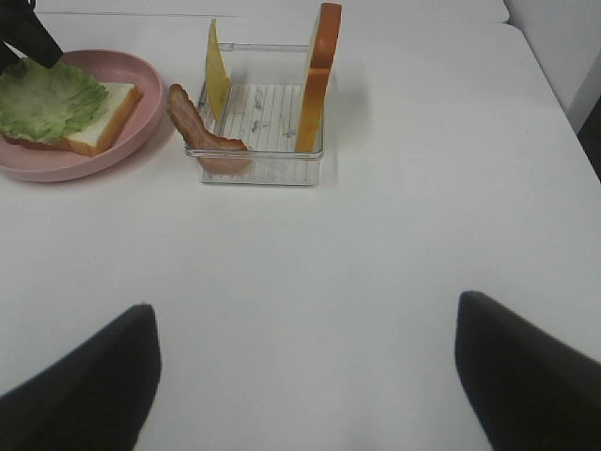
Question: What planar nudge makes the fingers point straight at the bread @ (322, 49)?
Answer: Right: 2.7 centimeters / up: 5.5 centimeters.

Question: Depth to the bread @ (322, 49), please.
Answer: 42.3 centimeters.

